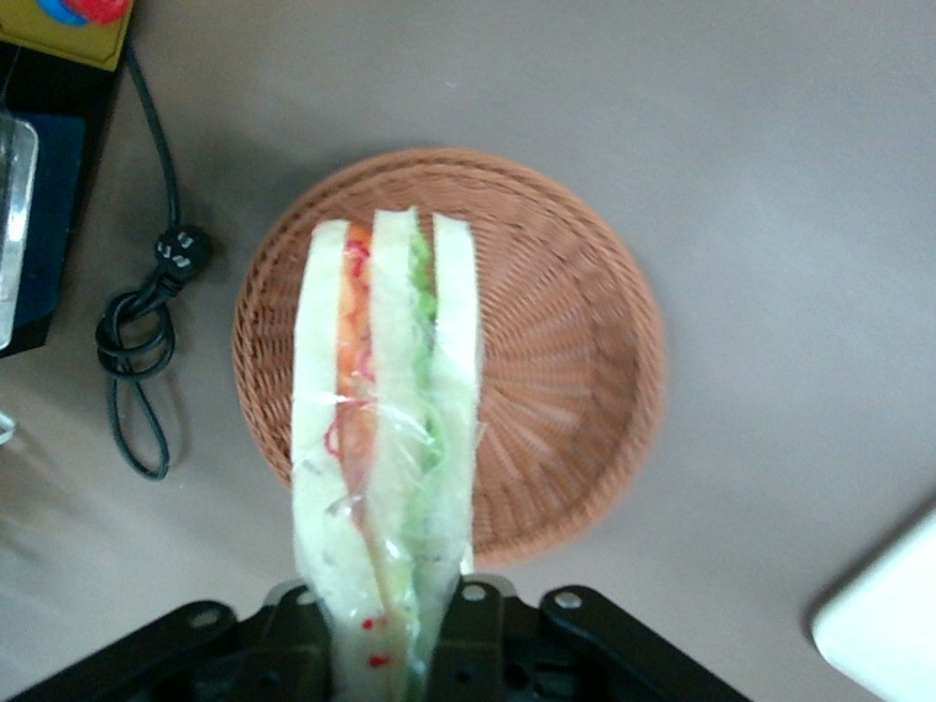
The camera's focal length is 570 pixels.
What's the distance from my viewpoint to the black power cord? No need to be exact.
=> The black power cord is at a depth of 40 centimetres.
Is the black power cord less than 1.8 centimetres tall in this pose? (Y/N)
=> N
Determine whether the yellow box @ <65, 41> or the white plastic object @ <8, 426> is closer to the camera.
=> For the yellow box @ <65, 41> versus the white plastic object @ <8, 426>, closer to the camera is the yellow box.
